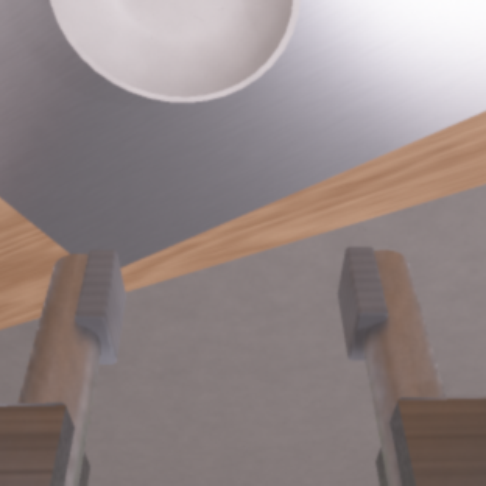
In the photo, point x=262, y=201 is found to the right of the gripper.
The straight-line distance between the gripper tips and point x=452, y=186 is 0.250 m.
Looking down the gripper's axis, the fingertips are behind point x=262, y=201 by 0.171 m.
